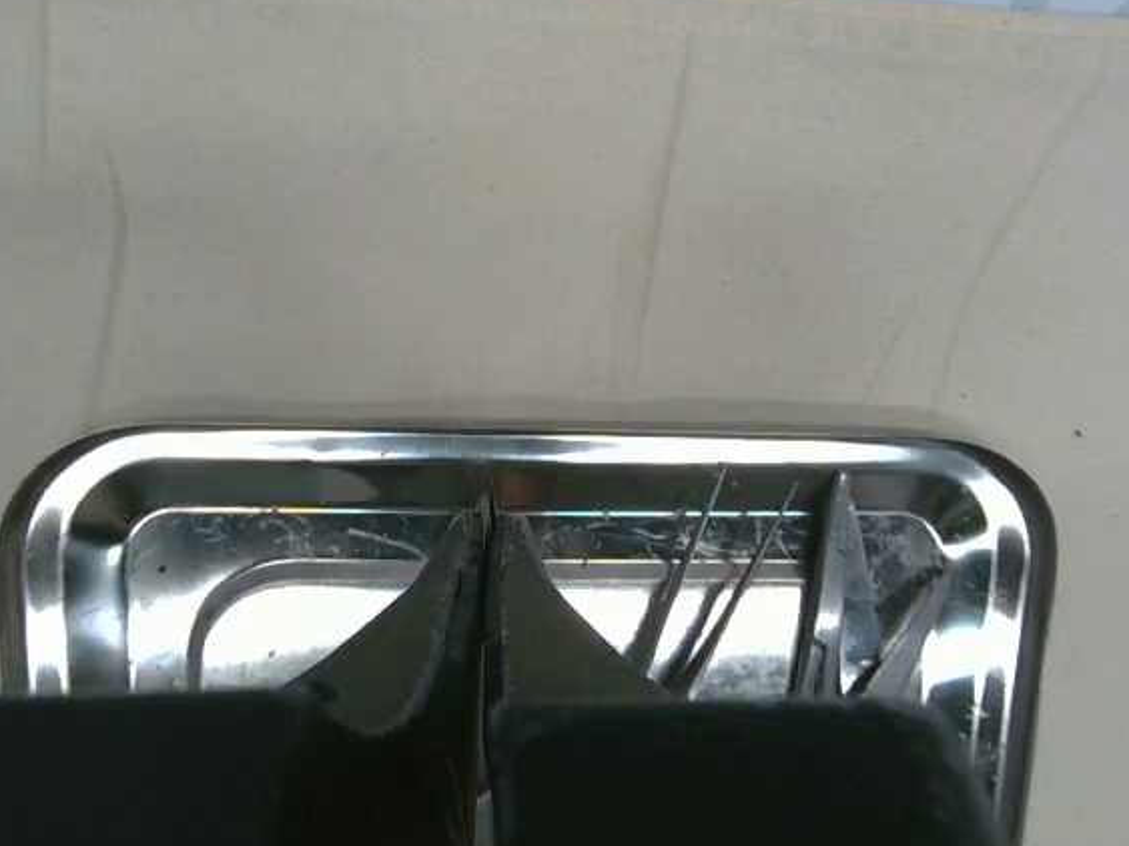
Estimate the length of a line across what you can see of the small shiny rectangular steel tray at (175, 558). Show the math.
Real size: about 24.6 cm
Opposite edges: (15, 499), (1039, 649)
Size in pixels = sqrt((1039 - 15)^2 + (649 - 499)^2) = 1035 px
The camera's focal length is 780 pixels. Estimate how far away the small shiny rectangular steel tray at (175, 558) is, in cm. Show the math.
Distance from the camera = focal length * real size / size in pixels = 780 * 24.6 / 1035 = 18.5 cm
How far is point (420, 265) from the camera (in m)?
0.18
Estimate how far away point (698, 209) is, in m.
0.18
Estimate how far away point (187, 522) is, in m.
0.18
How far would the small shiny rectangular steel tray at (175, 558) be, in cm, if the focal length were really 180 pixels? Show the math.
Distance from the camera = focal length * real size / size in pixels = 180 * 24.6 / 1035 = 4.3 cm
